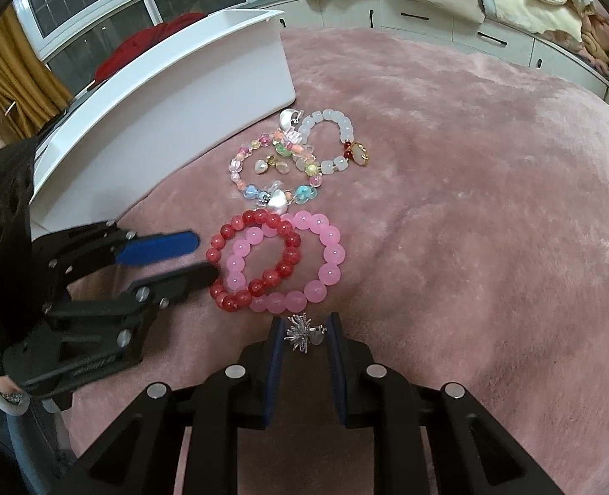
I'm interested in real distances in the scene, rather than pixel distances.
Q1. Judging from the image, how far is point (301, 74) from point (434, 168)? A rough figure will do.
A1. ~19 centimeters

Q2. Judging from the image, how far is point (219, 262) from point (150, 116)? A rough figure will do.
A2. ~13 centimeters

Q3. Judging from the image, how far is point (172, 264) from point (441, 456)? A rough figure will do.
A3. ~18 centimeters

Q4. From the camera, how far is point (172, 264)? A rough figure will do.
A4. ~17 centimeters

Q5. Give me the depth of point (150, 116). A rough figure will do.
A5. ~16 centimeters

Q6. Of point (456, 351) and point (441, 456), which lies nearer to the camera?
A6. Point (441, 456)

